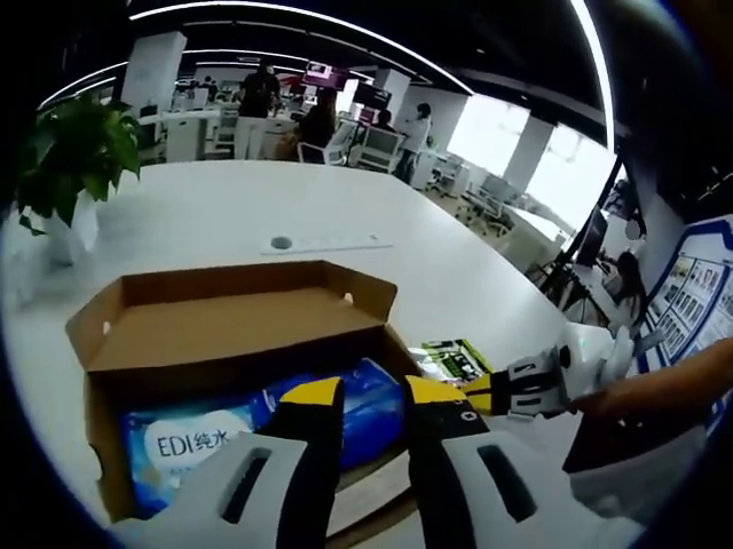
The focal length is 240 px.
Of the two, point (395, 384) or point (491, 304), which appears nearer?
point (395, 384)

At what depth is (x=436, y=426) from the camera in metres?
0.06

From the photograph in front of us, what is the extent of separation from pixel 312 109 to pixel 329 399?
282.4cm

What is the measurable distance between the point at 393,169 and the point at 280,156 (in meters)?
1.56

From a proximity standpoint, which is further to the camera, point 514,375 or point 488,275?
point 488,275

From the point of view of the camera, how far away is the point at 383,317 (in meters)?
0.23

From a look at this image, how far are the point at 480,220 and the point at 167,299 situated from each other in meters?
4.11

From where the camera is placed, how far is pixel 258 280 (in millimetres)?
289

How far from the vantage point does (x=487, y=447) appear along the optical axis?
0.151 feet

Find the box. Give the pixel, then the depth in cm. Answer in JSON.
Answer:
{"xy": [228, 332], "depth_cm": 18.1}

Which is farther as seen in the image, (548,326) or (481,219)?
(481,219)

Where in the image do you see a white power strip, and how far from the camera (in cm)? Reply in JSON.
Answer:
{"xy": [326, 243], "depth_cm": 46.7}

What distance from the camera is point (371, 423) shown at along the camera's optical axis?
0.572ft

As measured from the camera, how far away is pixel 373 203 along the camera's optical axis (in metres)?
0.73

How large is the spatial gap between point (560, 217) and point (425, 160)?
277.4 cm

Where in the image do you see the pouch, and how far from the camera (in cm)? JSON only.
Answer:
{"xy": [452, 356], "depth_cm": 33.2}

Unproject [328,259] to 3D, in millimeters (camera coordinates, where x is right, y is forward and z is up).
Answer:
(-84, 428, 22)

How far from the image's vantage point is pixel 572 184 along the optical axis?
315.7 cm

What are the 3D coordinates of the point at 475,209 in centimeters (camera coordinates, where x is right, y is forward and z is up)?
(173.1, 379.0, 105.1)

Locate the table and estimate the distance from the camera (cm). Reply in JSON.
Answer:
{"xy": [228, 212], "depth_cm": 44.6}

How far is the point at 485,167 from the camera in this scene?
443.9 centimetres
